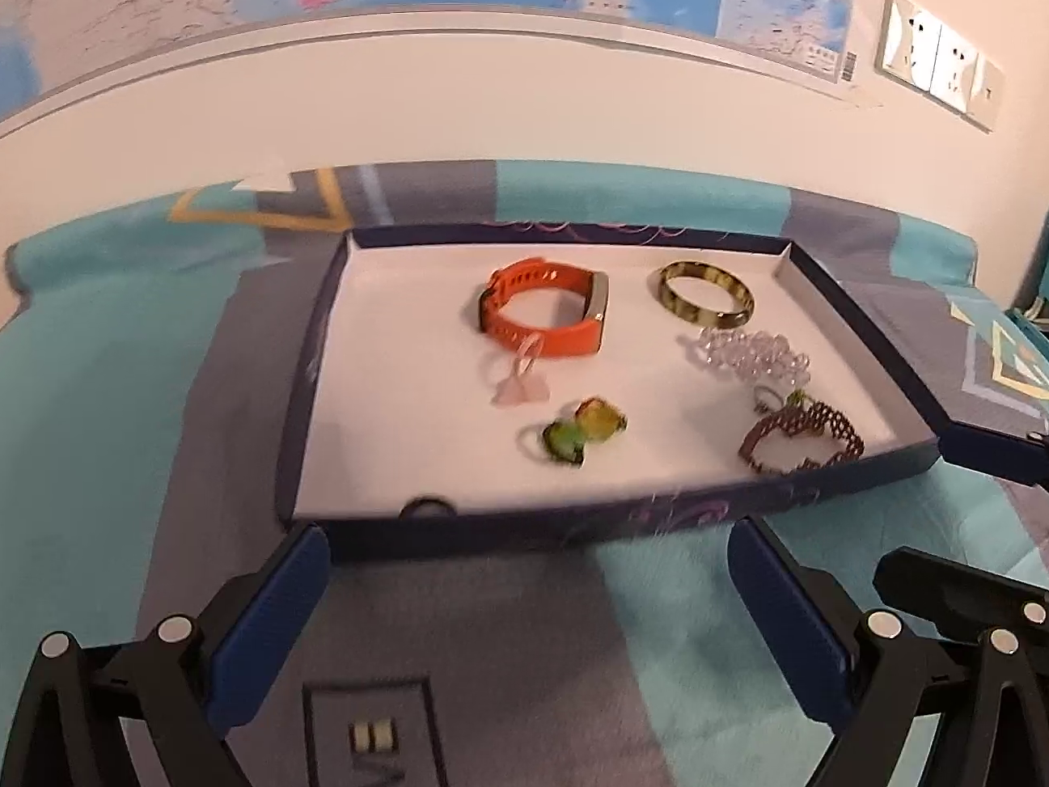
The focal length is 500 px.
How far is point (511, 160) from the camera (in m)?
0.324
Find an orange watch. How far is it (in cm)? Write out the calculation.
Location: (573, 340)
Opposite edges: (481, 293), (603, 321)
Span in the image = √((603 - 481)² + (321 - 293)²) = 125 px
Actual span ≈ 6.1 cm
Distance from the camera = focal length × actual span / span in the image = 500 × 6.1 / 125 = 24.4 cm
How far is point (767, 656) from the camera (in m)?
0.135
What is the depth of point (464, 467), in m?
0.184
